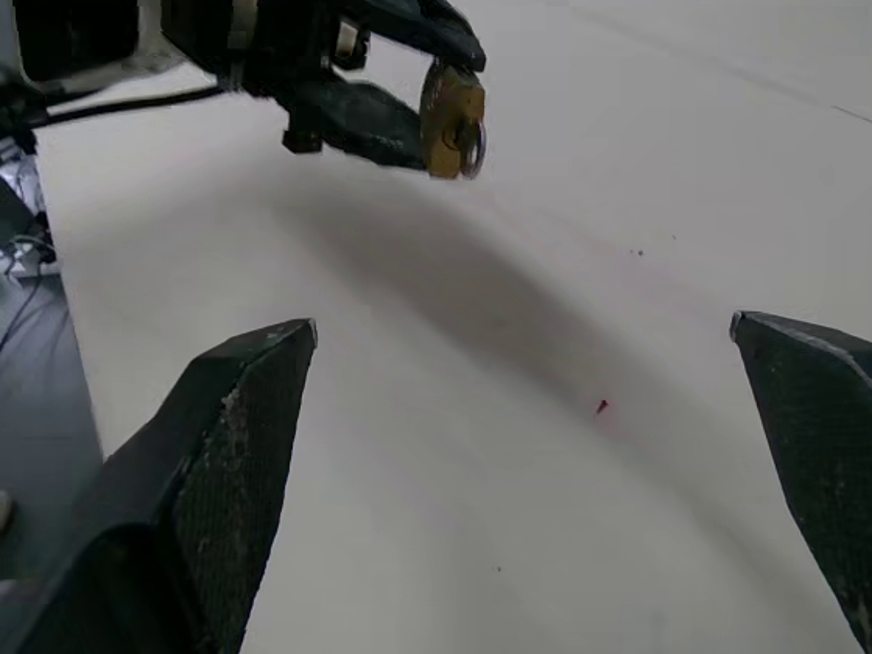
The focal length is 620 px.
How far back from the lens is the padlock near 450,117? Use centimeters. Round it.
Estimated at 15 centimeters.
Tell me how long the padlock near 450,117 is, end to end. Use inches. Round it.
Probably 1 inch.
